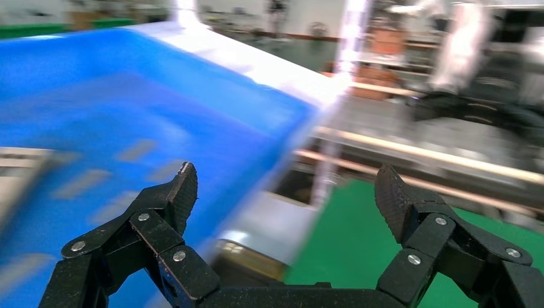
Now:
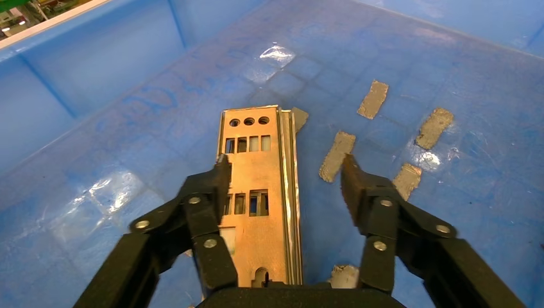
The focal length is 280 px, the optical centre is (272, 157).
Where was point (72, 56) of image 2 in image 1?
out of view
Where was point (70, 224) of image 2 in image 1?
out of view
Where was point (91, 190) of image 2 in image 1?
out of view
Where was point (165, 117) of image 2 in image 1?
out of view
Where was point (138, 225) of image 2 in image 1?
on the gripper
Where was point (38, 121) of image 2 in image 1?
out of view
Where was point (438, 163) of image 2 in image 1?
hidden
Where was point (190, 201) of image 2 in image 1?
on the gripper
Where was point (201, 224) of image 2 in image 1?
on the gripper
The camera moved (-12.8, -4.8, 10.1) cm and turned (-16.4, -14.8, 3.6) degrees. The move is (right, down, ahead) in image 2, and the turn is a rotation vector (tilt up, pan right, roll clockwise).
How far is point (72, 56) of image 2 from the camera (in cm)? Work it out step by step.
In image 1: out of view, so can't triangulate
Depth by eye ≈ 22.7 cm
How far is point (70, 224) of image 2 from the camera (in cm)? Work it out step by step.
In image 1: out of view, so can't triangulate
Depth by eye ≈ 19.0 cm
